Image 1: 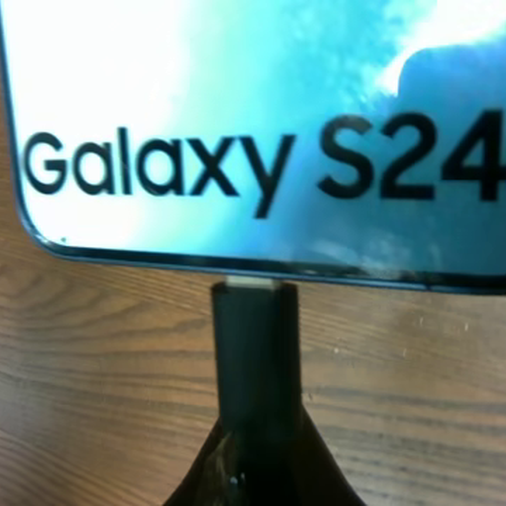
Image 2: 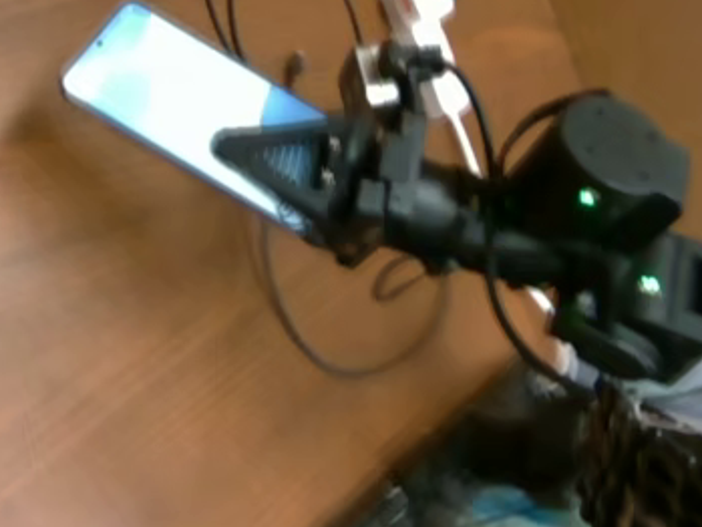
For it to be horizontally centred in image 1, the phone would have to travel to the left.
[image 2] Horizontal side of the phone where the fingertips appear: right
